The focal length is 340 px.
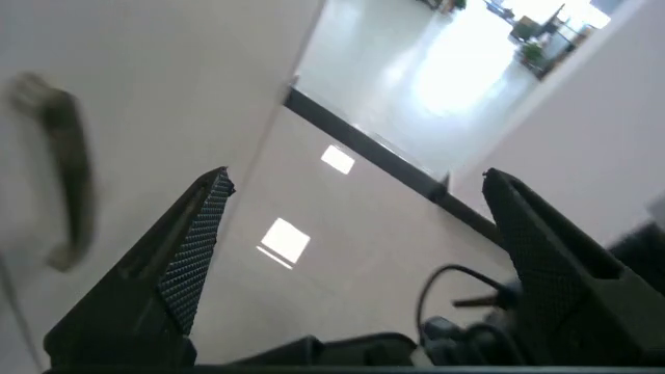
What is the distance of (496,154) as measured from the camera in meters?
1.232

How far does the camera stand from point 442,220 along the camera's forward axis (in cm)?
146.9

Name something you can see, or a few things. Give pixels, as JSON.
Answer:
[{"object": "blurred door handle", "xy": [74, 171]}]

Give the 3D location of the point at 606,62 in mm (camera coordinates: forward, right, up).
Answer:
(973, 789, 372)

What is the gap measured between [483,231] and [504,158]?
1.252 feet

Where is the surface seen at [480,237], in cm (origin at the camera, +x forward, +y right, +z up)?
(151.0, 66.0, -20.1)

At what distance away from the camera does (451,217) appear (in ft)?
4.974

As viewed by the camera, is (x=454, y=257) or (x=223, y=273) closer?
(x=223, y=273)

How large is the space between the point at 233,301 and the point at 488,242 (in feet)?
3.800

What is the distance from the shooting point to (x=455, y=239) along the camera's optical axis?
141.3cm

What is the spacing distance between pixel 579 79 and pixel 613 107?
0.424 ft

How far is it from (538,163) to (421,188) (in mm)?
510

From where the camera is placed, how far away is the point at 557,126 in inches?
43.52

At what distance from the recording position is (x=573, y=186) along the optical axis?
114.5cm

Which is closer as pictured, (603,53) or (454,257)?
(603,53)

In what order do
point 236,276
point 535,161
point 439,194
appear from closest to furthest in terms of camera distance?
point 236,276 → point 535,161 → point 439,194

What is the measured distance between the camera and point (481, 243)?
148.3 cm

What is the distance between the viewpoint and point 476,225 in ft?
4.843
